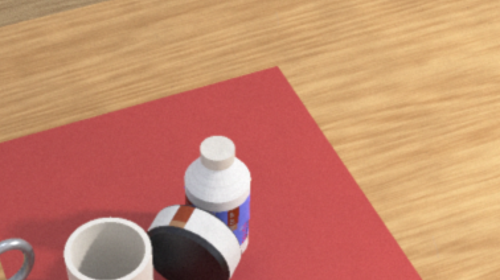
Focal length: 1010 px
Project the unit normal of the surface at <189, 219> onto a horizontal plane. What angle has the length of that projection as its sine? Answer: 1°
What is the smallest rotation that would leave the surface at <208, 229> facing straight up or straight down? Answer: 24°
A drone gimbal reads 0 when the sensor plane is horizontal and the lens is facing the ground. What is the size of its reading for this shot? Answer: 45°
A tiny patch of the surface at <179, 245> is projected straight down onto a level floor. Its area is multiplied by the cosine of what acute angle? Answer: 90°
